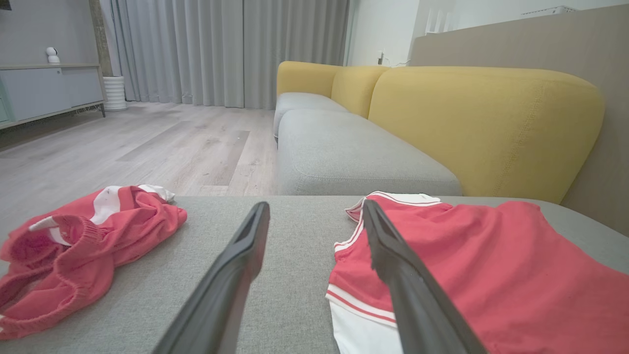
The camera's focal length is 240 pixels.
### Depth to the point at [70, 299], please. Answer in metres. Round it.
About 0.2 meters.

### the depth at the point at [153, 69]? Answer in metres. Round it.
About 3.2 meters.

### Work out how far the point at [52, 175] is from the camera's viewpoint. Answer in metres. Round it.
About 1.2 meters.

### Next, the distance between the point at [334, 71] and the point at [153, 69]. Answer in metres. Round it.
About 2.5 meters.

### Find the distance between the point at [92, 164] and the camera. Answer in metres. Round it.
About 1.4 meters.

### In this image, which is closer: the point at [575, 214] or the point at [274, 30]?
The point at [575, 214].

